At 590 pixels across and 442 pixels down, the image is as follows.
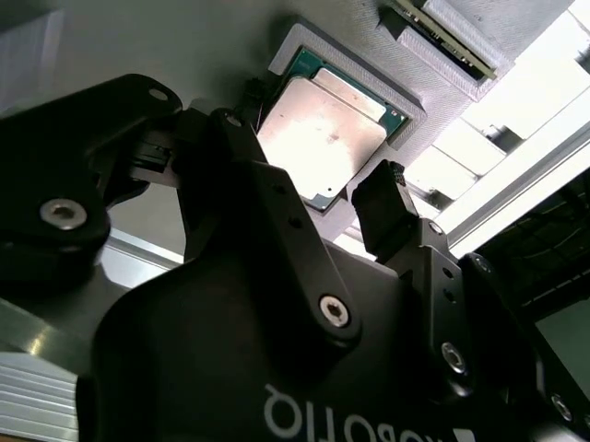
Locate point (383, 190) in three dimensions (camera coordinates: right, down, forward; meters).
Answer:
(0.035, -0.012, 0.144)

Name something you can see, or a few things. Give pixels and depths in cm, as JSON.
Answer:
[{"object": "cpu", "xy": [324, 138], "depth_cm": 14.3}]

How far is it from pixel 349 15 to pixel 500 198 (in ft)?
0.387

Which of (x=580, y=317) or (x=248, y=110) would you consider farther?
(x=580, y=317)

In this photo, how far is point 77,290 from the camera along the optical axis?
0.214ft

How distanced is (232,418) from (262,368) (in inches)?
0.40

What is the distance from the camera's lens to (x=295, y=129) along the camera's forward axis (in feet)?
0.458

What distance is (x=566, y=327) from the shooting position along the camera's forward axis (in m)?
1.045

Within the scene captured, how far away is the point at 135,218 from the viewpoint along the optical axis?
0.186 m

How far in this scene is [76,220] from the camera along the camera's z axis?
6.4cm

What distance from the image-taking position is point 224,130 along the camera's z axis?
0.360 ft

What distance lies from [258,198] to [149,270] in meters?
0.150

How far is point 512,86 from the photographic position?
14.5cm

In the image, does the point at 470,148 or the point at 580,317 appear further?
the point at 580,317

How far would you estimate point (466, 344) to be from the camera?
0.266 ft

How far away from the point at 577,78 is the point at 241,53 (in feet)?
0.432

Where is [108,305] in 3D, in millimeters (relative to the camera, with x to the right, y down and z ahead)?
(-34, 16, 66)

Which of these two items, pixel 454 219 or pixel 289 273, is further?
pixel 454 219
